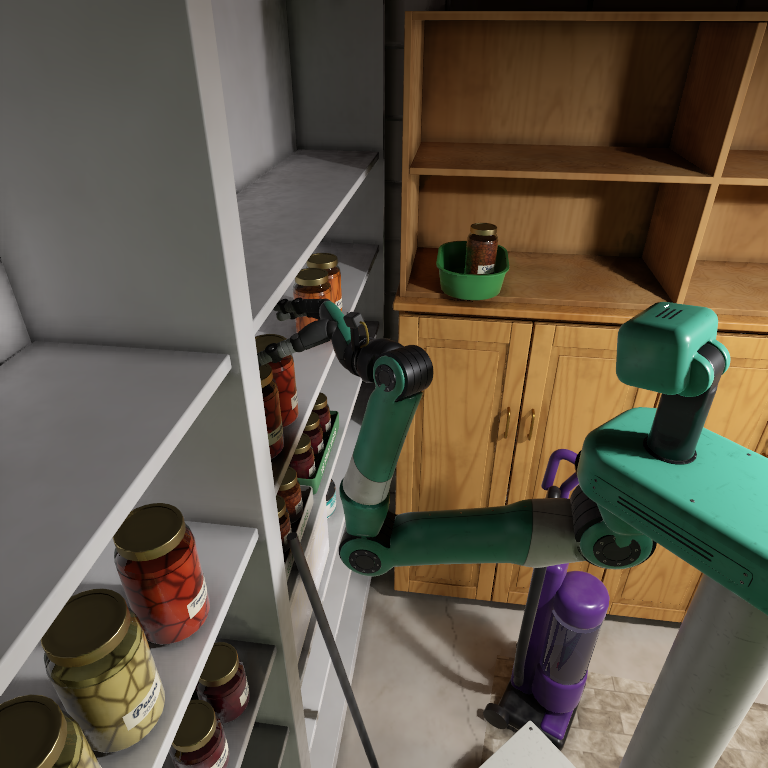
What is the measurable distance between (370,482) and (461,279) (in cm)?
87.0

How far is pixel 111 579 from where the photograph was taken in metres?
0.82

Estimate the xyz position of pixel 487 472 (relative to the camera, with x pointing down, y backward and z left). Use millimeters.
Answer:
(308, -2018, -361)

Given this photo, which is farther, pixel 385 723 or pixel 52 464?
pixel 385 723

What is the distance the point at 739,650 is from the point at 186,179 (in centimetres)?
89.7

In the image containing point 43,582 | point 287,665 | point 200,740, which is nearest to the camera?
point 43,582

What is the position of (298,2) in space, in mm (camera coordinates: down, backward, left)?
(-1117, -1696, 250)

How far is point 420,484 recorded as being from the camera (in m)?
2.08

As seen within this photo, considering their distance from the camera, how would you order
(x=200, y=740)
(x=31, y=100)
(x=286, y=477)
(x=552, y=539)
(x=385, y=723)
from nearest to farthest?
1. (x=31, y=100)
2. (x=200, y=740)
3. (x=552, y=539)
4. (x=286, y=477)
5. (x=385, y=723)

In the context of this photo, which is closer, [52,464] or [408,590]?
[52,464]

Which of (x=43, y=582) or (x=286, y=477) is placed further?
(x=286, y=477)

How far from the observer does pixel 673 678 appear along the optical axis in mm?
872

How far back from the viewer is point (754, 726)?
2.04m

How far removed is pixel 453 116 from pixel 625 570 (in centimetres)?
172.8

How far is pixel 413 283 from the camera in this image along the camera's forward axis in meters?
1.79

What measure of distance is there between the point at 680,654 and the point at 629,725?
4.915 ft

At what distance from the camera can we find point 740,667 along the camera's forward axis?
0.77 m

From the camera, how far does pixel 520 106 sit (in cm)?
179.5

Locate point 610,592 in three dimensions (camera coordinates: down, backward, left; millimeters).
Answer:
(805, -2238, -875)

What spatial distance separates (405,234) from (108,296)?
1060 millimetres

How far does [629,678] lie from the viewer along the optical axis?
7.173 ft

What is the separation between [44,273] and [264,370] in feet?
1.20

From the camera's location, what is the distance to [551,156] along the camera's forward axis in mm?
1680
